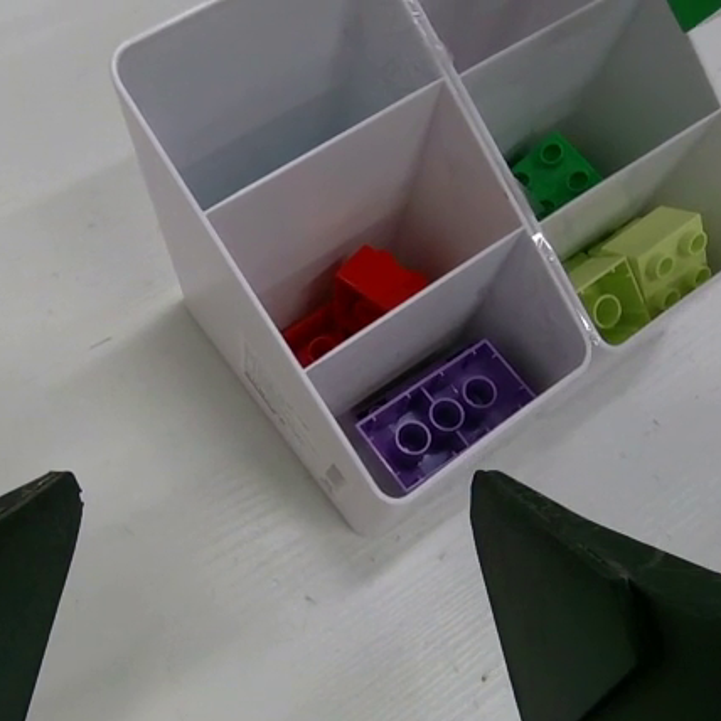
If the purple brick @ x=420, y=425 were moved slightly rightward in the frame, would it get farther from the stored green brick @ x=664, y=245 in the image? no
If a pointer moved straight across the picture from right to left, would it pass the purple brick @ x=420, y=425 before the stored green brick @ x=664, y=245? no
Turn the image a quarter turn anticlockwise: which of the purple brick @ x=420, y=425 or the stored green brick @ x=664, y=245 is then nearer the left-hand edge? the stored green brick
